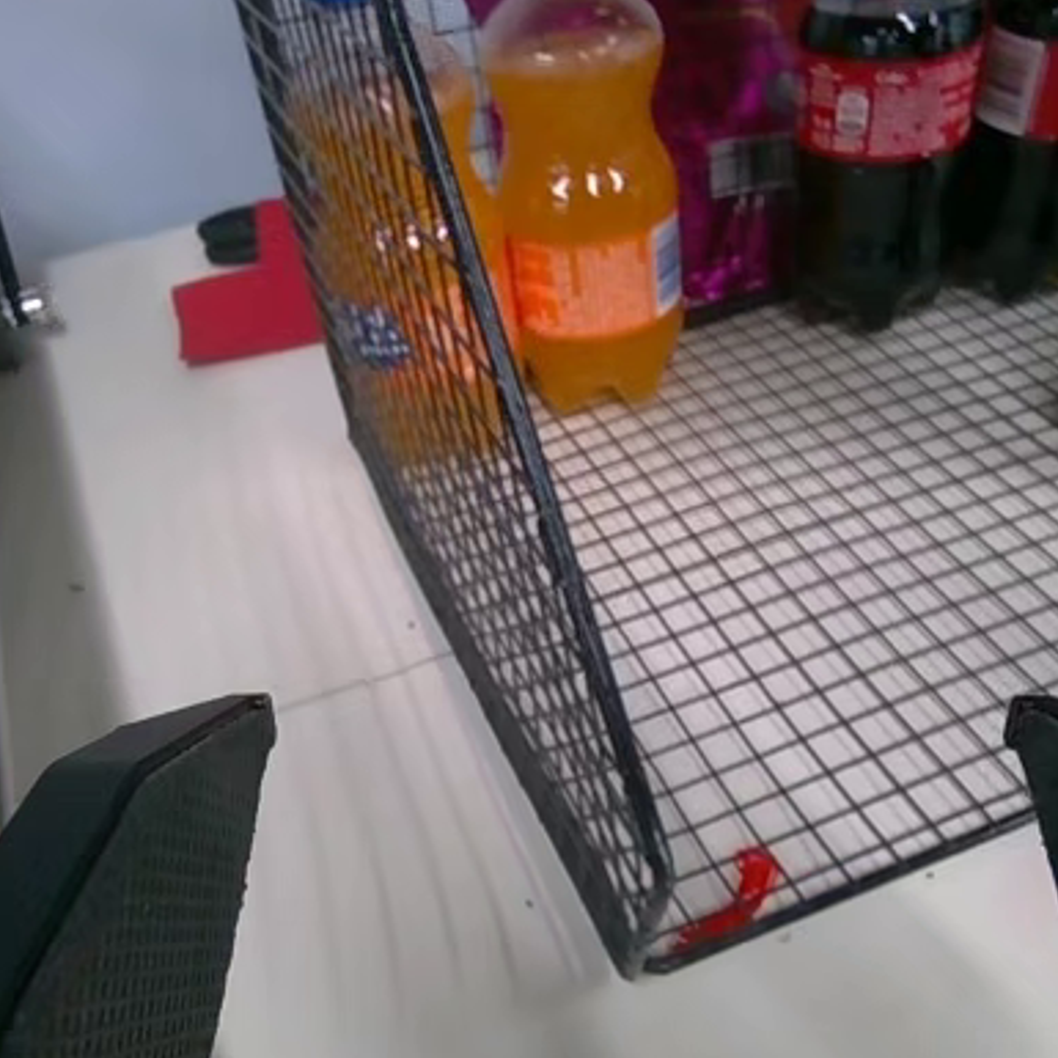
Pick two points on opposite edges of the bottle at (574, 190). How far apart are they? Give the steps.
True size ~ 5.6 cm
Edge pixels: (502, 198), (674, 180)
Size in pixels = sqrt((674 - 502)**2 + (198 - 180)**2) = 173 px
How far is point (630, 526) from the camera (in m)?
0.35
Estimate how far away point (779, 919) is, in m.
0.24
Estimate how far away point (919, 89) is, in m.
0.35
